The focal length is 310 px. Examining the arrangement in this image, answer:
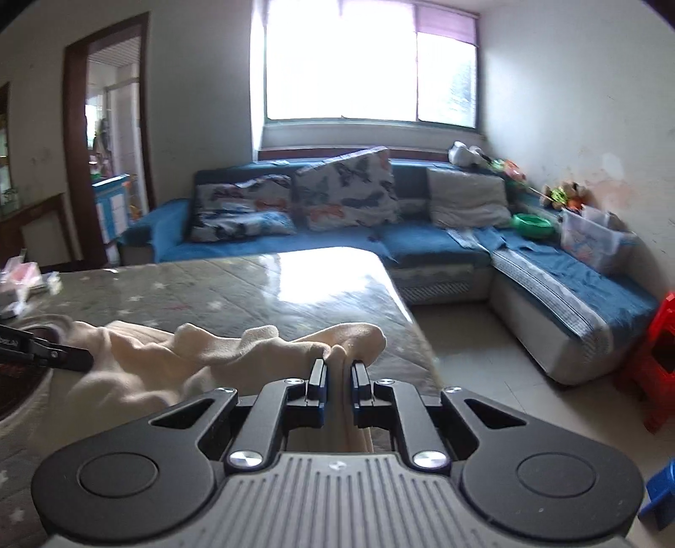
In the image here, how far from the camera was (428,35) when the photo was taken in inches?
82.99

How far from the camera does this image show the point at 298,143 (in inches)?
95.91

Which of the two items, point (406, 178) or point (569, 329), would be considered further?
point (406, 178)

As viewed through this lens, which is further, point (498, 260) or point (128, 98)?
point (128, 98)

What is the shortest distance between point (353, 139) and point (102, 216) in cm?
256.1

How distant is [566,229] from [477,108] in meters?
1.802

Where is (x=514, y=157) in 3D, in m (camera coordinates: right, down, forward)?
(1.489, -1.142, 2.164)

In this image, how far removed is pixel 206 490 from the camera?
4.5cm

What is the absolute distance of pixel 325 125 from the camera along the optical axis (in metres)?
2.400

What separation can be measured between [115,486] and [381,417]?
77mm

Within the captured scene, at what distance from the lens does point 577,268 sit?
125.8cm

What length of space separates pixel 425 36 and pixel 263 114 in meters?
1.721

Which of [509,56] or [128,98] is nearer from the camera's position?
[509,56]

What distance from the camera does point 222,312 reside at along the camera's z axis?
0.403m

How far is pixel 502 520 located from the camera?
3.6 cm

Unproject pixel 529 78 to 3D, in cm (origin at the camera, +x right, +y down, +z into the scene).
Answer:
(149.9, -167.9, 166.4)

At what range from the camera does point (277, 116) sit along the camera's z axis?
242.1 centimetres

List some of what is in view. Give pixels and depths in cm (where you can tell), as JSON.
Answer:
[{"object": "red stool", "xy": [658, 358]}, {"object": "blue corner sofa", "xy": [422, 245], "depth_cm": 156.8}, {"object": "garment", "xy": [177, 358], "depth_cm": 20.0}]
